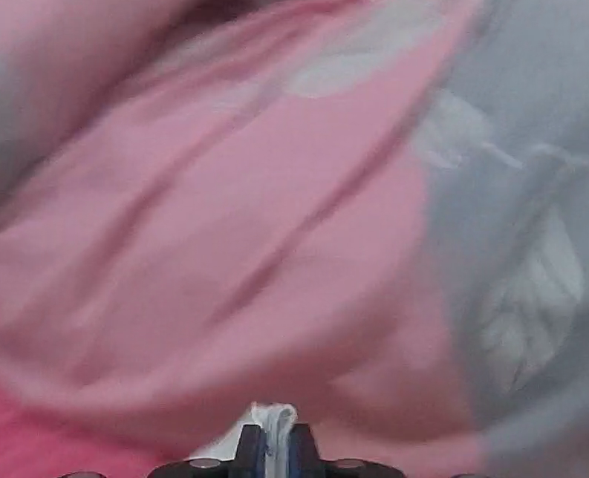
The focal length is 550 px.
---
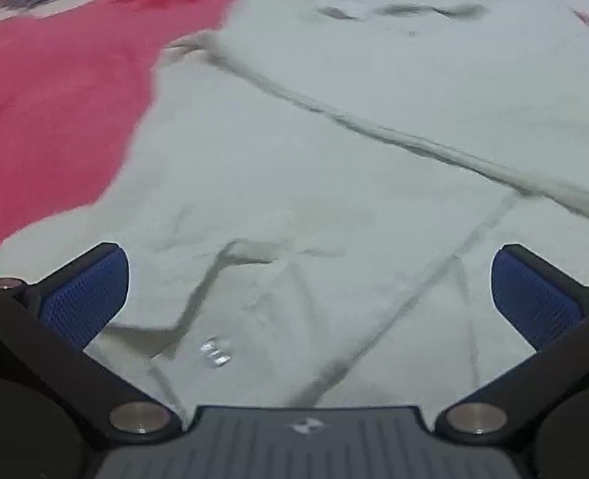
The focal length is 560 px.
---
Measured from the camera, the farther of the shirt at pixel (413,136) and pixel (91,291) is the shirt at pixel (413,136).
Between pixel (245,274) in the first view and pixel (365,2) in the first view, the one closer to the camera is pixel (245,274) in the first view.
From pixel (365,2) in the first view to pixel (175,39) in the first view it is 12.2cm.
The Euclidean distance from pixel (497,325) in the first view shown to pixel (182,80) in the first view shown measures 22.0cm.
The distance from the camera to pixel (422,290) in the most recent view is 23.4cm.
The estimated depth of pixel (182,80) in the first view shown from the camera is 30.7cm.
